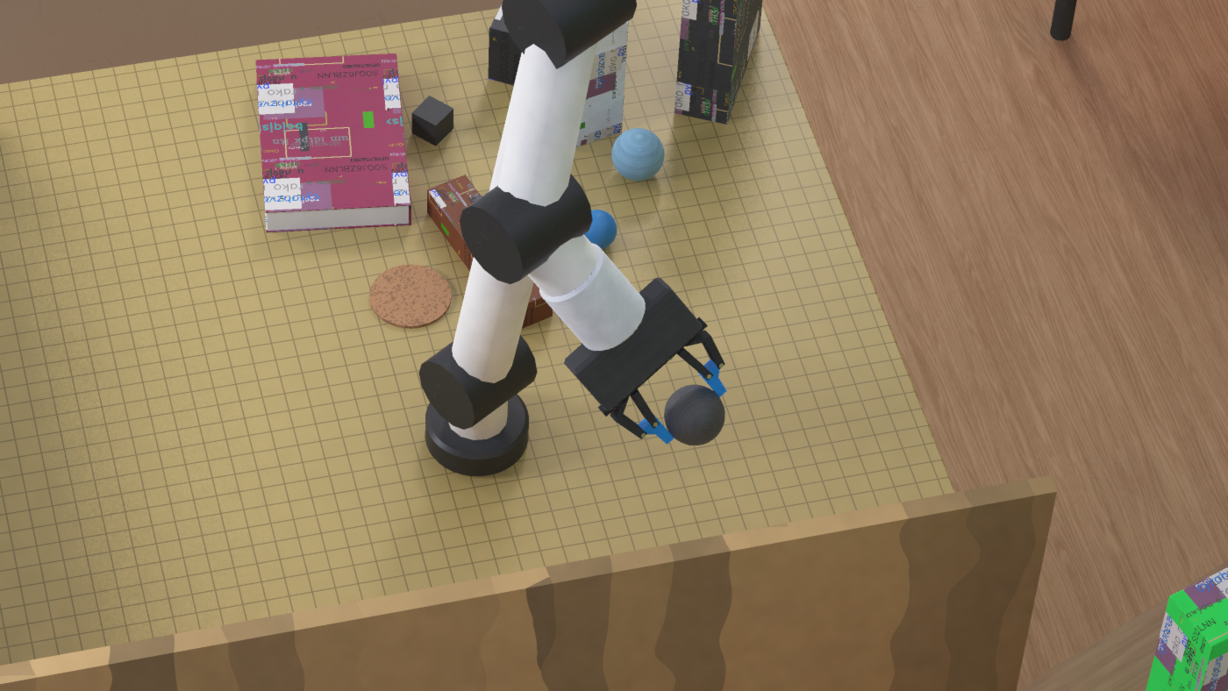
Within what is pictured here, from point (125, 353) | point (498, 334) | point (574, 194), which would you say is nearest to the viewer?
point (574, 194)

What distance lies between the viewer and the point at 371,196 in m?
4.122

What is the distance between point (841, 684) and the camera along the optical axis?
379.1 cm

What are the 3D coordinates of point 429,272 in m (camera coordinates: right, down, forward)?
(-0.194, -0.077, 4.094)

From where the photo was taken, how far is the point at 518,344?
12.663 feet

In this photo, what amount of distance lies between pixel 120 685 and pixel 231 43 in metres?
1.447

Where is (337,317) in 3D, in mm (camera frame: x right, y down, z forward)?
(-288, -30, 4054)

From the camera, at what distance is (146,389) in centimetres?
398.1

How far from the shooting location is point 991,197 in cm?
505.4

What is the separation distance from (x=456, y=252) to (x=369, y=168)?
0.134m

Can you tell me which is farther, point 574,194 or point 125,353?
point 125,353

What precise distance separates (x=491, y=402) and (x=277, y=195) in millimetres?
418

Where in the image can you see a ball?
(694,415)

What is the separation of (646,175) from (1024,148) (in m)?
1.073

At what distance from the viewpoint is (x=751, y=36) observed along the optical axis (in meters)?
4.290

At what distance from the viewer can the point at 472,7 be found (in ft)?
15.852

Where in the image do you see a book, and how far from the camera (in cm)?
[332,143], 417.0 cm

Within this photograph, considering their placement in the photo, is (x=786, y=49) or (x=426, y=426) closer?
(x=426, y=426)

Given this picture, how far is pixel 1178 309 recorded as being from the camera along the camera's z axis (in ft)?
16.216
